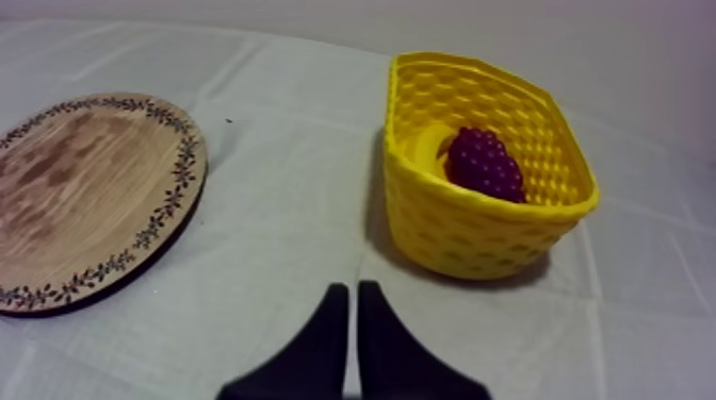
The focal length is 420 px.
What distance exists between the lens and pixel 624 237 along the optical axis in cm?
41.7

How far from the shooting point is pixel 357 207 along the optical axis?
0.378m

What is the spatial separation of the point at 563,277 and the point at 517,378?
0.124m

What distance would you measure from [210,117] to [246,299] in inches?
9.42

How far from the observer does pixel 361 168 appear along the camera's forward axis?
0.417 metres

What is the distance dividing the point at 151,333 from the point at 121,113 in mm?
282

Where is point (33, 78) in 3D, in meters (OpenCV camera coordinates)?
(-0.503, -0.185, 0.448)

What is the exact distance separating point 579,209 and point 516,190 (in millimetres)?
111

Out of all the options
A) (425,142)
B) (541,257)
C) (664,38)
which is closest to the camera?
(541,257)

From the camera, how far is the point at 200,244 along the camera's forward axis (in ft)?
1.046

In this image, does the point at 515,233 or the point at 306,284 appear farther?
the point at 306,284

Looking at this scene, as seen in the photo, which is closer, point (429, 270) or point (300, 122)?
point (429, 270)

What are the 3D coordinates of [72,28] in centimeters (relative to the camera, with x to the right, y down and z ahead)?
(-54.4, -31.9, 56.6)

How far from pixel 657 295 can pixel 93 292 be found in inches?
20.85

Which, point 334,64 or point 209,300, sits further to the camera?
point 334,64

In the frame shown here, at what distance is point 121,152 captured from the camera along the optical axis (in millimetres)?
370

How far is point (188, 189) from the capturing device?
341mm

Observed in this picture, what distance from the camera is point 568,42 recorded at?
566mm

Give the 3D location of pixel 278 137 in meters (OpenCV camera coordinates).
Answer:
(-0.097, -0.068, 0.431)

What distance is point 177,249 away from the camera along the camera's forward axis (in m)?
0.310

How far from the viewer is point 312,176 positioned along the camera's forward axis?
397 millimetres

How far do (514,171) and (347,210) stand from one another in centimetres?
16.8

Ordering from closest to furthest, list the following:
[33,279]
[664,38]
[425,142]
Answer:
[33,279] < [425,142] < [664,38]
